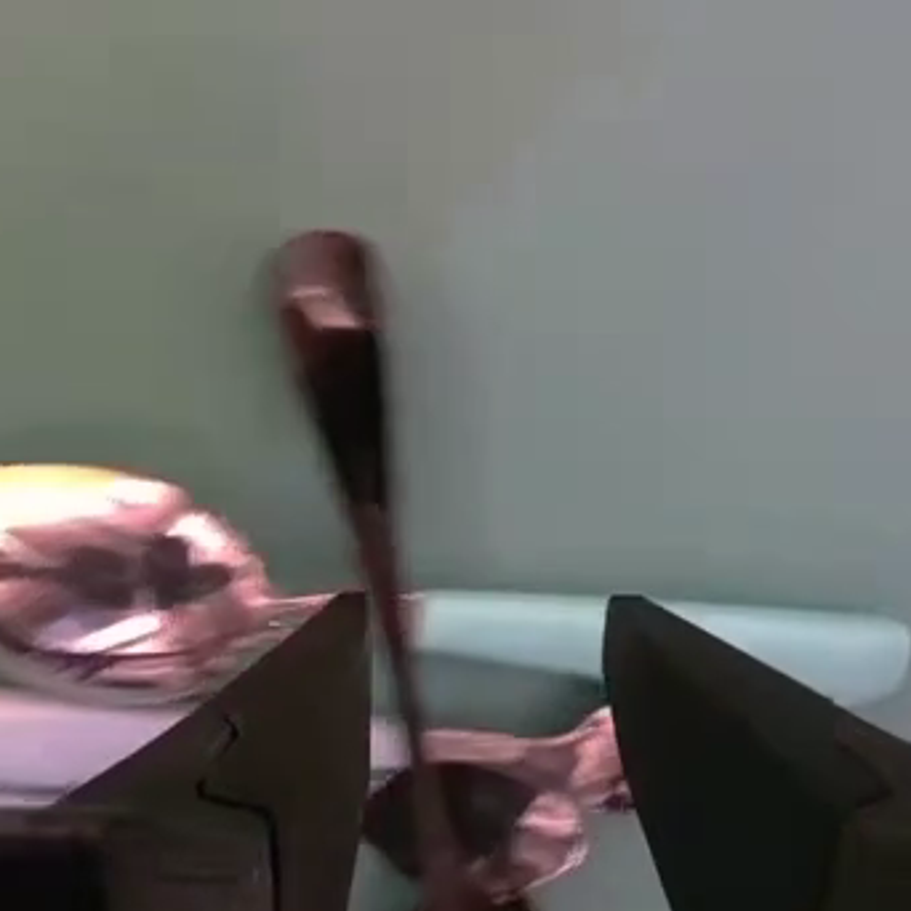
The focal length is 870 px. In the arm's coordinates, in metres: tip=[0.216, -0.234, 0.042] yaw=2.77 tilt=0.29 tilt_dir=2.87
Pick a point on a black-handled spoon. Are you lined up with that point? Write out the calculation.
Black-handled spoon: at (344, 392)
Spot straight below the gripper: (398, 508)
Gap right in the image ≈ -0.010 m
Gap up in the image ≈ 0.022 m
Image right, in the arm's axes = (cos(yaw), sin(yaw)) = (cos(2.77), sin(2.77)) = (-0.932, 0.363)
Image up, in the arm's axes = (-sin(yaw), cos(yaw)) = (-0.363, -0.932)
Move = gap right × image right + gap up × image up = -0.010 × (-0.932, 0.363) + 0.022 × (-0.363, -0.932) = (0.001, -0.024) m
Target = tip + move = (0.216, -0.234) + (0.001, -0.024) = (0.217, -0.258) m
Length of the move = √(0.001² + (-0.024)²) = 0.024 m
Lined up (within 0.02 m)? 0.024 ≥ 0.02, so no
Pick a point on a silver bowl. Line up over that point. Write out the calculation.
Silver bowl: at (75, 558)
Spot straight below the gripper: (398, 508)
Gap right in the image ≈ -0.054 m
Gap up in the image ≈ -0.003 m
Image right, in the arm's axes = (cos(yaw), sin(yaw)) = (cos(2.77), sin(2.77)) = (-0.932, 0.363)
Image up, in the arm's axes = (-sin(yaw), cos(yaw)) = (-0.363, -0.932)
Move = gap right × image right + gap up × image up = -0.054 × (-0.932, 0.363) + (-0.003) × (-0.363, -0.932) = (0.051, -0.017) m
Target = tip + move = (0.216, -0.234) + (0.051, -0.017) = (0.267, -0.251) m
Length of the move = √(0.051² + (-0.017)²) = 0.054 m
Lined up to begin with (within 0.02 m)? 0.054 ≥ 0.02, so no
